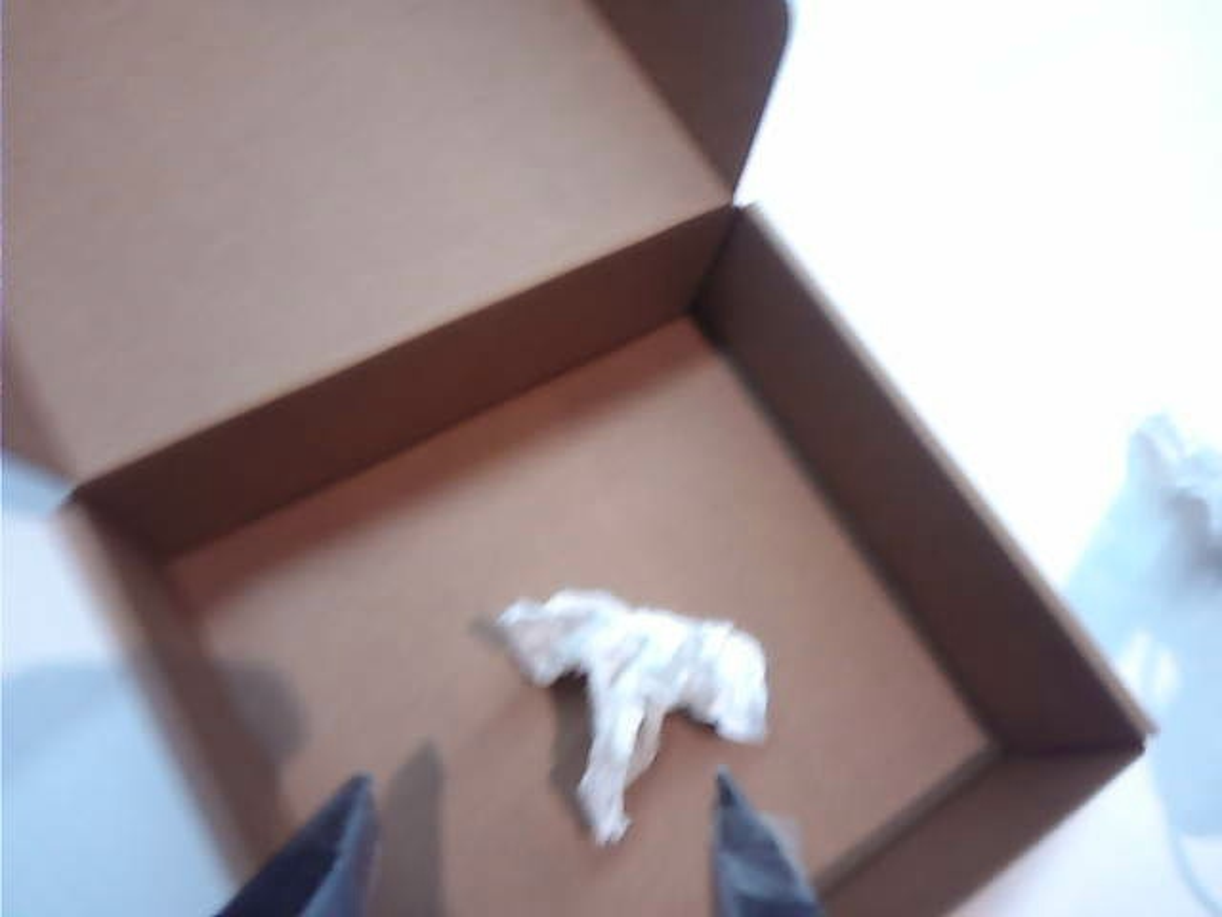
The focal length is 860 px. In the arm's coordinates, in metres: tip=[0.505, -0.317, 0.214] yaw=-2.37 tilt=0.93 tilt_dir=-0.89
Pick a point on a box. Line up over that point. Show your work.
Box: at (405, 325)
Going straight down, the gripper lands at: (519, 833)
Offset right in the image ~ -0.038 m
Offset up in the image ~ 0.120 m
Image right, in the arm's axes = (cos(yaw), sin(yaw)) = (cos(-2.37), sin(-2.37)) = (-0.717, -0.697)
Image up, in the arm's axes = (-sin(yaw), cos(yaw)) = (0.697, -0.717)
Move = offset right * image right + offset up * image up = -0.038 * (-0.717, -0.697) + 0.120 * (0.697, -0.717) = (0.111, -0.060) m
New position = tip + move = (0.505, -0.317) + (0.111, -0.060) = (0.616, -0.377) m
Length of the move = sqrt(0.111**2 + (-0.060)**2) = 0.126 m
Lined up to begin with (within 0.02 m)? 0.126 >= 0.02, so no
